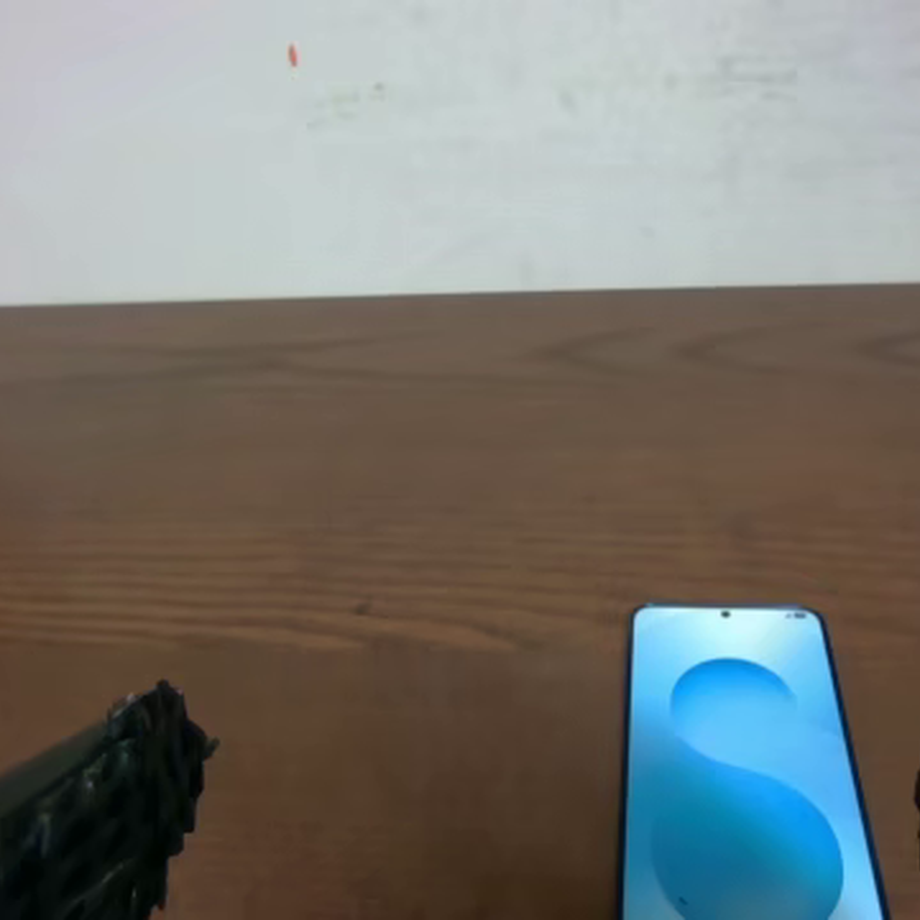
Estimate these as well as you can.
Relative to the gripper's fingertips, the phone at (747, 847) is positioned 5.7 centimetres to the right, 13.9 centimetres down and 10.0 centimetres forward.
